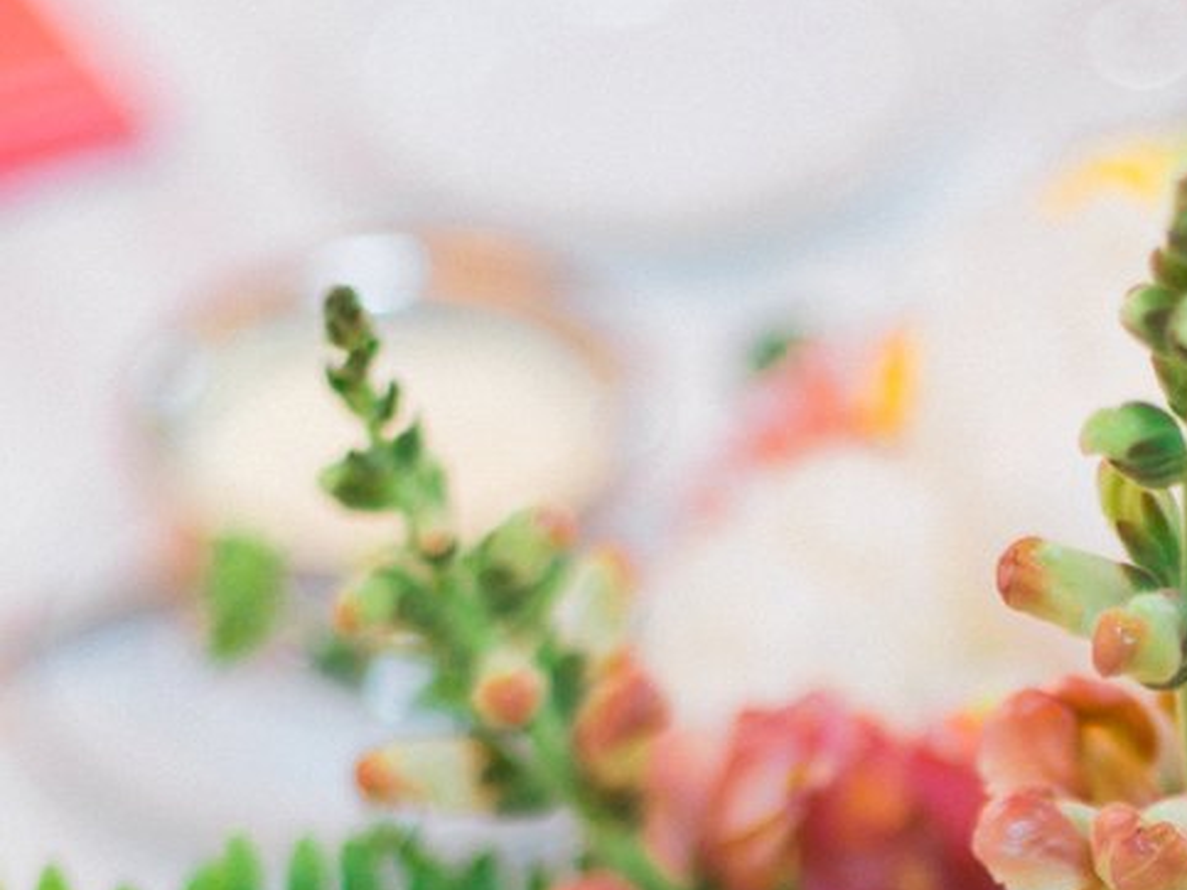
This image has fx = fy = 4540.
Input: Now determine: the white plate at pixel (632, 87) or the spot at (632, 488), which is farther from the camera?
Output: the white plate at pixel (632, 87)
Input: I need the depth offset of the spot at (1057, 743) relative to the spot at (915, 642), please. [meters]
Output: -0.14 meters
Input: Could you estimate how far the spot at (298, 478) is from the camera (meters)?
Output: 1.24 meters
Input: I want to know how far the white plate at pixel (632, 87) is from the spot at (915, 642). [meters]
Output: 0.60 meters
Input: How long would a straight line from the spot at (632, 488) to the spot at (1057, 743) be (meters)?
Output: 0.48 meters
